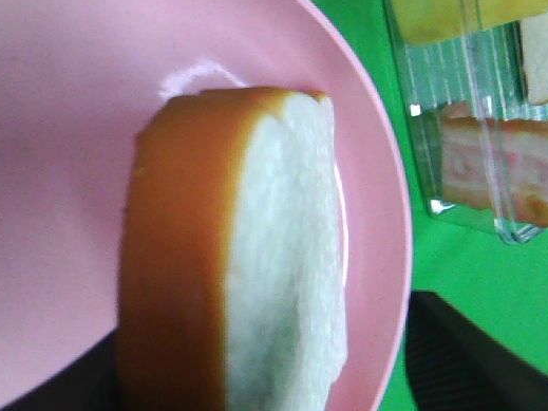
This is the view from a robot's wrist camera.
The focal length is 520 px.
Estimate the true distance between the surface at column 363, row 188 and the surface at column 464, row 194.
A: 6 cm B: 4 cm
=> A: 6 cm
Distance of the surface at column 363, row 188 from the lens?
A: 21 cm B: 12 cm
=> A: 21 cm
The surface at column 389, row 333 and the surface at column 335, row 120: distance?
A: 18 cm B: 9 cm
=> B: 9 cm
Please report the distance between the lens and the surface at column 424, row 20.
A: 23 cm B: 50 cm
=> A: 23 cm
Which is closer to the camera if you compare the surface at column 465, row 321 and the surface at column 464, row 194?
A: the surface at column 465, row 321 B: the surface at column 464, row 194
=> A: the surface at column 465, row 321
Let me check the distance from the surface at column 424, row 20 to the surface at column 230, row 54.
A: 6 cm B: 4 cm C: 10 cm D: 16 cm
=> C: 10 cm
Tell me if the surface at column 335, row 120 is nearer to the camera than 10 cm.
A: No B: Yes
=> A: No
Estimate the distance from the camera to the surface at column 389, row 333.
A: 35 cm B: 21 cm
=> B: 21 cm
